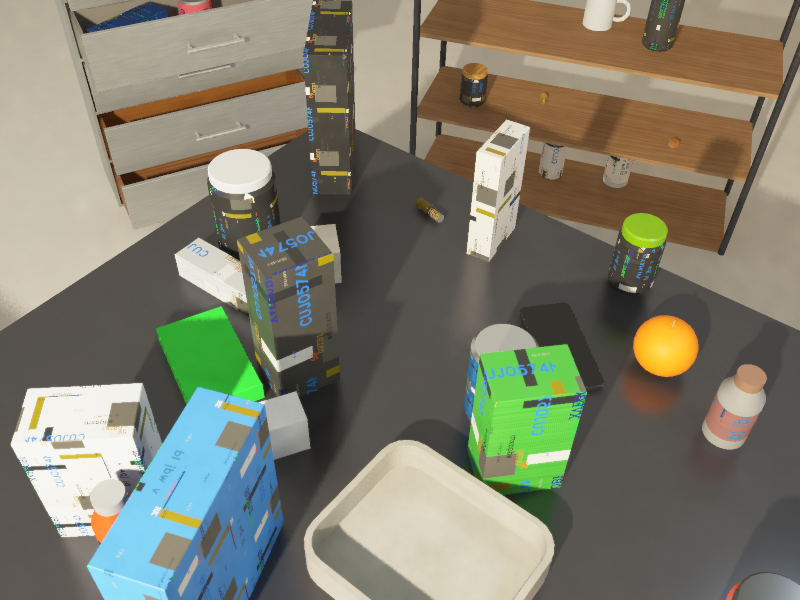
### Is the gap between the camera and the box seen at (x=330, y=95) smaller than 230 centimeters?
Yes

### Depth to the point at (x=187, y=181), please.
210.8 centimeters

### Depth of the bottle seen at (x=735, y=408) from the viewer?
87.7 centimeters

### Work out how far the point at (x=756, y=359) is from the camera's viewpoint.
102.0 centimeters

